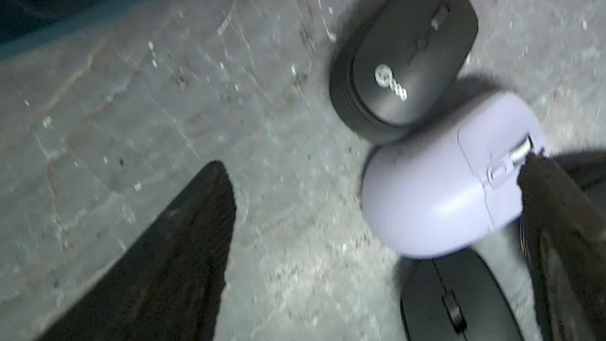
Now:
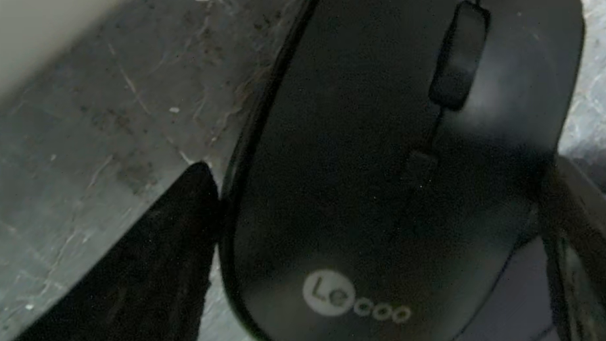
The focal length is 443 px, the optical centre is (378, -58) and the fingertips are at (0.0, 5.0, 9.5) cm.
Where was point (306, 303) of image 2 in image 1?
[375, 78]
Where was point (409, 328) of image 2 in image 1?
[404, 99]
